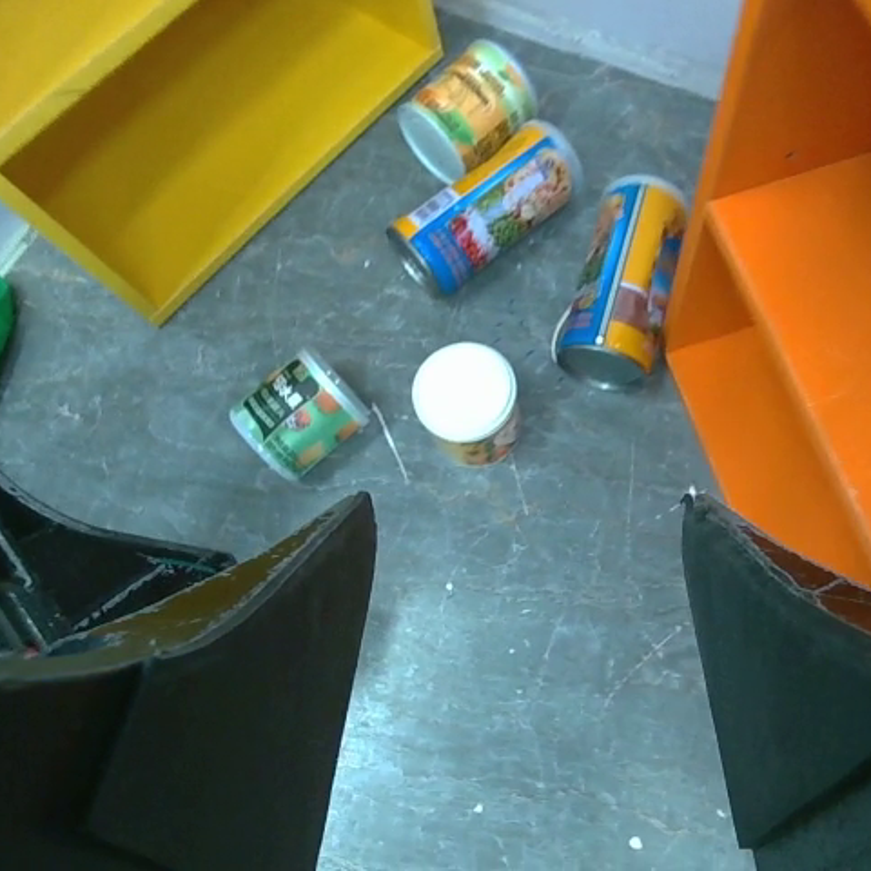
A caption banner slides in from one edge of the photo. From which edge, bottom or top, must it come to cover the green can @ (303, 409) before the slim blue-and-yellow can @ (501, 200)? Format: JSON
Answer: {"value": "bottom"}
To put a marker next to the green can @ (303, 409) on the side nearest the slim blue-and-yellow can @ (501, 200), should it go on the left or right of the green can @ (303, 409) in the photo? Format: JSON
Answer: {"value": "right"}
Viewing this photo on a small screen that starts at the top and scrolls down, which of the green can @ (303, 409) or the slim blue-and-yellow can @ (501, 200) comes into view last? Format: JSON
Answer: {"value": "the green can"}
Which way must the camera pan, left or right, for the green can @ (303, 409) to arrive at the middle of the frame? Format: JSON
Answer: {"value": "left"}
